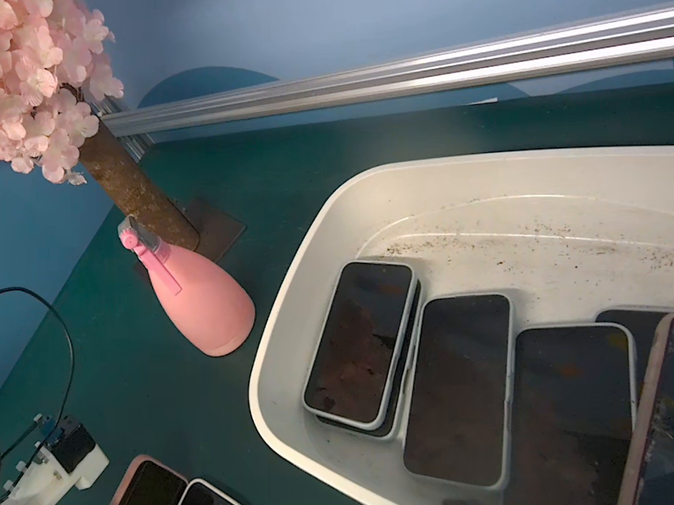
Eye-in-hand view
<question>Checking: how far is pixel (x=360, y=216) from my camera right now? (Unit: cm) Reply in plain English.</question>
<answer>The distance between the lens and pixel (x=360, y=216) is 51.5 centimetres.</answer>
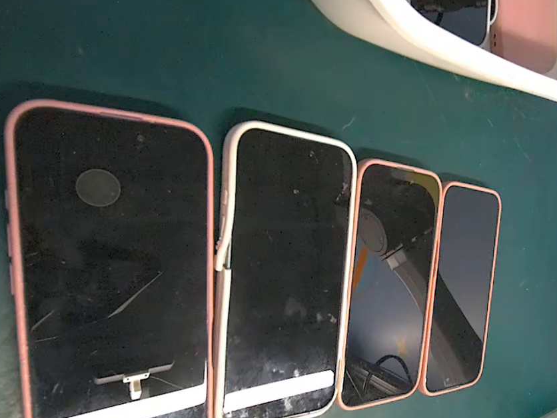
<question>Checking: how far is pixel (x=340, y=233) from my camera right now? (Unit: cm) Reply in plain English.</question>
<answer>The distance between the lens and pixel (x=340, y=233) is 26.3 centimetres.</answer>
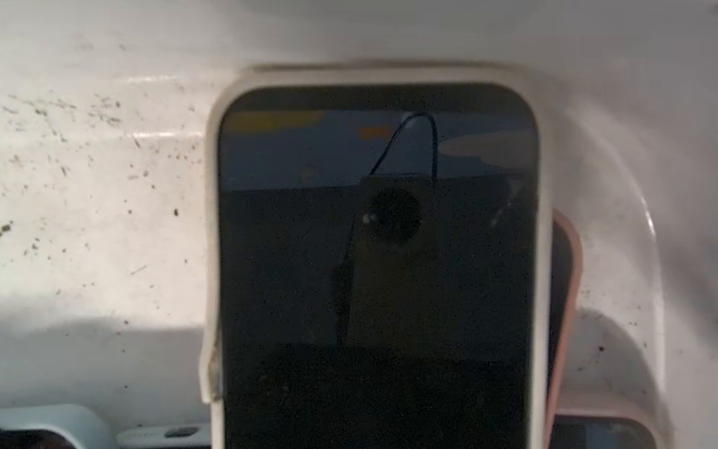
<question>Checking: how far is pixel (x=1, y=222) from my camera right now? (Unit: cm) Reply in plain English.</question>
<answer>The distance between the lens and pixel (x=1, y=222) is 14.3 centimetres.</answer>
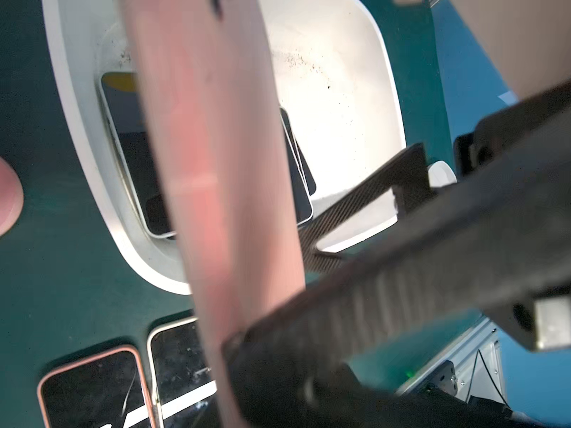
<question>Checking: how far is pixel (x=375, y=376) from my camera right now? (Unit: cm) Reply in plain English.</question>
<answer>The distance between the lens and pixel (x=375, y=376) is 37.9 centimetres.</answer>
